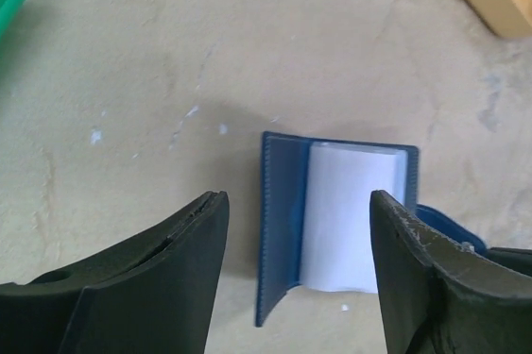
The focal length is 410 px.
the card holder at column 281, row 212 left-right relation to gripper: left
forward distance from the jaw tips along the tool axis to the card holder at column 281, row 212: 4.9 cm
